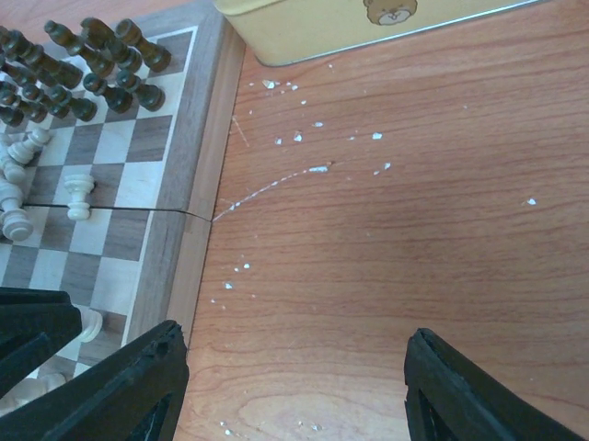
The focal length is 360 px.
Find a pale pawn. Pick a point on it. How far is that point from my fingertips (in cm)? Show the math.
Where the fingertips would meet: at (299, 341), depth ≈ 9.6 cm
Pale pawn: at (78, 184), depth ≈ 21.7 cm
Forward = object depth − fingertip depth = 21.7 − 9.6 = 12.1 cm
Right of the fingertips ≈ -13.2 cm
Down from the fingertips ≈ -5.4 cm
Total distance = √(forward² + right² + down²) = √(12.1² + (-13.2)² + (-5.4)²) = 18.7 cm
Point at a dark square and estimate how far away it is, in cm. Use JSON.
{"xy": [150, 132], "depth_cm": 21.8}
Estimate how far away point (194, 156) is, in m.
0.199
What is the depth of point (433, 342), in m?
0.081
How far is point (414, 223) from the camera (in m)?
0.166
